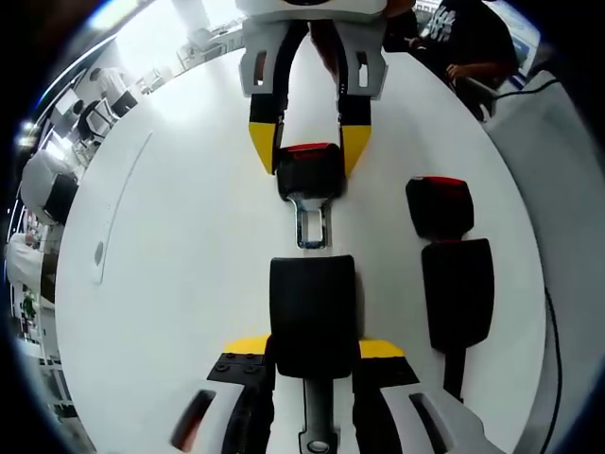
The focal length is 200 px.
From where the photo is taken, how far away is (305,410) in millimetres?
95

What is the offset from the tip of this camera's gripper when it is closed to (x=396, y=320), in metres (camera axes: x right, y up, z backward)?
(0.054, 0.005, -0.005)

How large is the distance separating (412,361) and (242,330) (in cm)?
12.4

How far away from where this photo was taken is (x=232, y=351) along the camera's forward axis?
8.1cm

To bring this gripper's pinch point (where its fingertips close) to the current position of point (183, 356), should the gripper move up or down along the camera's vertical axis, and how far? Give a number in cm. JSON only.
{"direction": "down", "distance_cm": 3.9}

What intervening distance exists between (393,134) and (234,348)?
218 millimetres

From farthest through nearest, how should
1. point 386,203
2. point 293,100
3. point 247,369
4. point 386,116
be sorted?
point 293,100
point 386,116
point 386,203
point 247,369

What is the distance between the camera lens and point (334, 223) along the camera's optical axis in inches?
5.77

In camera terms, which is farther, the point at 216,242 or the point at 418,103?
the point at 418,103

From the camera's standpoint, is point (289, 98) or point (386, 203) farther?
point (289, 98)

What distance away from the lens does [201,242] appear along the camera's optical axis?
0.15 metres

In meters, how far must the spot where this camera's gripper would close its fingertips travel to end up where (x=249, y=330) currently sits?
0.05

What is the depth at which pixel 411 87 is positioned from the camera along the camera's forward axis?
0.662 feet

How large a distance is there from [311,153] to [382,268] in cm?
9.7

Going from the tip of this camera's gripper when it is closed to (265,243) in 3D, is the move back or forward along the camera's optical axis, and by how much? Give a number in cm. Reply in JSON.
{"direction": "forward", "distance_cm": 3.2}

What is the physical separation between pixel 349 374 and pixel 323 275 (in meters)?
0.06

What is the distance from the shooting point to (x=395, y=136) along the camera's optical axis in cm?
16.9

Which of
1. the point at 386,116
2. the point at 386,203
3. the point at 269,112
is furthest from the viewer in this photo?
the point at 386,116

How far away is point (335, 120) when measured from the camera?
0.18m

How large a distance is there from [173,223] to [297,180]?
132mm

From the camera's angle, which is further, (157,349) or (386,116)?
(386,116)

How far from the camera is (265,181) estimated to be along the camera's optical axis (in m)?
0.17

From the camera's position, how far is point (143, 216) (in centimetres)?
17.4

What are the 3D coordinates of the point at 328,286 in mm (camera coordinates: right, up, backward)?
(8, -23, -101)

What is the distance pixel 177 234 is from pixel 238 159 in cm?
9.4

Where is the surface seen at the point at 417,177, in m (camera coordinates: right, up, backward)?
(0.090, 0.055, -0.149)

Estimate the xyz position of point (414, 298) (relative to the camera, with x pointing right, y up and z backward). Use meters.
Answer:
(0.072, -0.040, -0.124)
